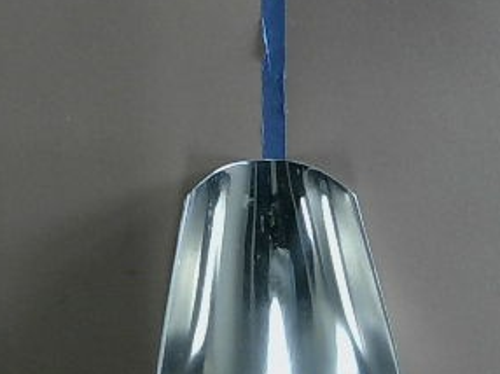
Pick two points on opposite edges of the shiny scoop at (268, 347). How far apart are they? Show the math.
Real span ~ 9.2 cm
Opposite edges: (161, 347), (392, 347)
Apparent span = 392 - 161 = 231 px
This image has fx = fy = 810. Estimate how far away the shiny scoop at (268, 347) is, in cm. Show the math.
Distance = focal length * real span / apparent span = 810 * 9.2 / 231 = 32.3 cm
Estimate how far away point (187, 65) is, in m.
0.351
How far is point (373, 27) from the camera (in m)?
0.346
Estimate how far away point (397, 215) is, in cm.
34.9
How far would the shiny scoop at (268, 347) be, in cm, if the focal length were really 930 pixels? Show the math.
Distance = focal length * real span / apparent span = 930 * 9.2 / 231 = 37.0 cm
